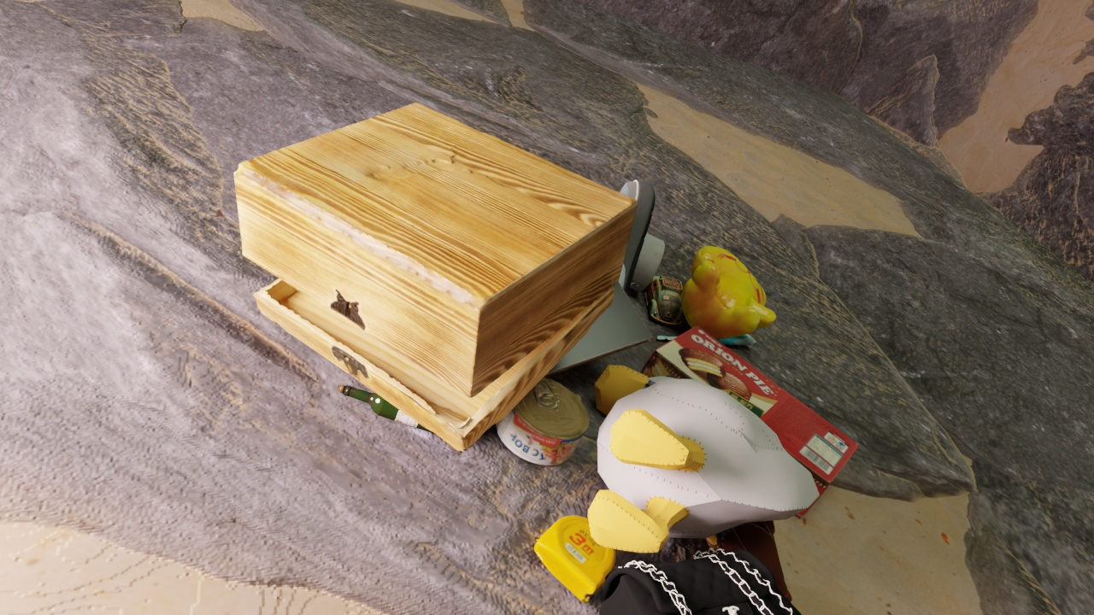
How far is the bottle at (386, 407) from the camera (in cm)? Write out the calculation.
Opposite edges: (346, 385), (421, 429)
Physical size ≈ 8.0 cm
Size in the image = √((421 − 346)² + (429 − 385)²) = 87 px
Focal length ≈ 780 px
Depth = focal length × physical size / size in the image = 780 × 8.0 / 87 = 71.7 cm
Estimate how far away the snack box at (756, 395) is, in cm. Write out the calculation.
Opposite edges: (660, 345), (843, 467)
Physical size ≈ 25.3 cm
Size in the image = √((843 − 660)² + (467 − 345)²) = 220 px
Depth = focal length × physical size / size in the image = 780 × 25.3 / 220 = 89.7 cm
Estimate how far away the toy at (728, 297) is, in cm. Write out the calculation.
Opposite edges: (683, 313), (775, 313)
Physical size ≈ 13.0 cm
Size in the image = 775 − 683 = 92 px
Depth = focal length × physical size / size in the image = 780 × 13.0 / 92 = 110.2 cm
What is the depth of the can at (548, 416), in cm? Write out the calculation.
Opposite edges: (578, 395), (517, 456)
Physical size ≈ 8.5 cm
Size in the image = √((578 − 517)² + (456 − 395)²) = 86 px
Depth = focal length × physical size / size in the image = 780 × 8.5 / 86 = 77.1 cm
